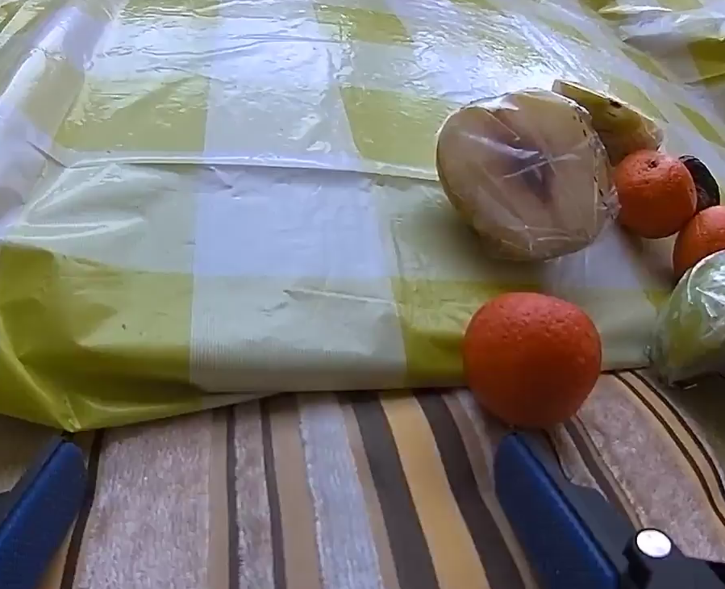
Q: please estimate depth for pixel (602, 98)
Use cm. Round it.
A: 20
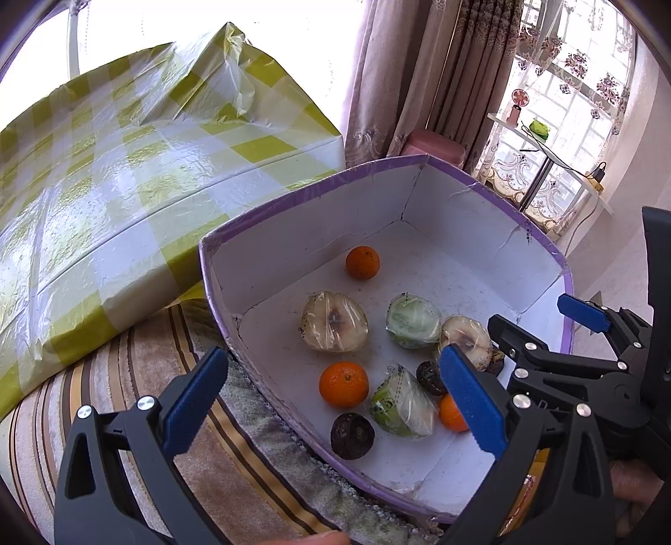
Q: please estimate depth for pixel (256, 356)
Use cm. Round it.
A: 22
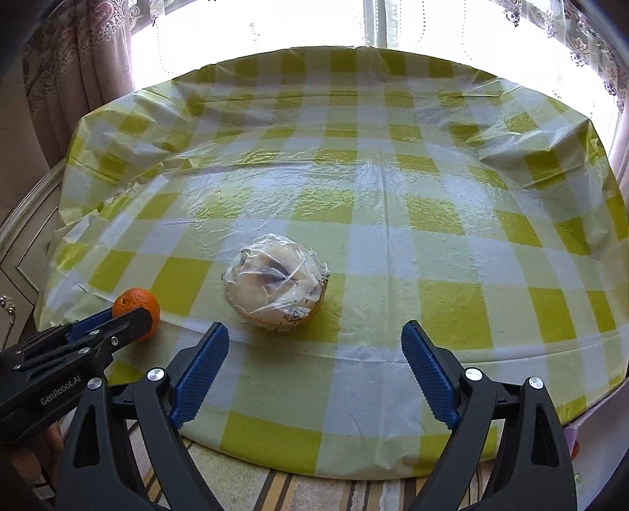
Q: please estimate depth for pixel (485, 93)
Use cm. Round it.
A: 32
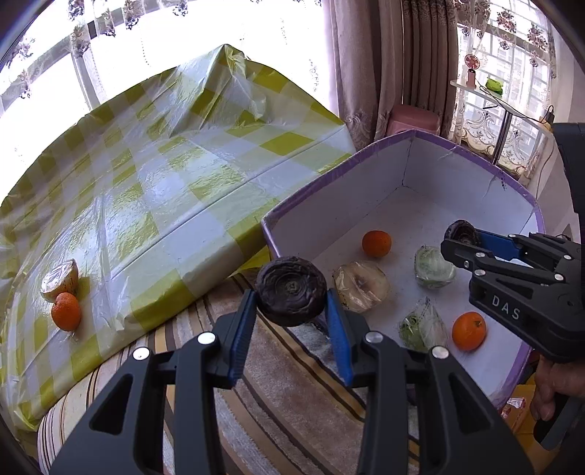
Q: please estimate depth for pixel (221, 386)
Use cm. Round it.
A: 6
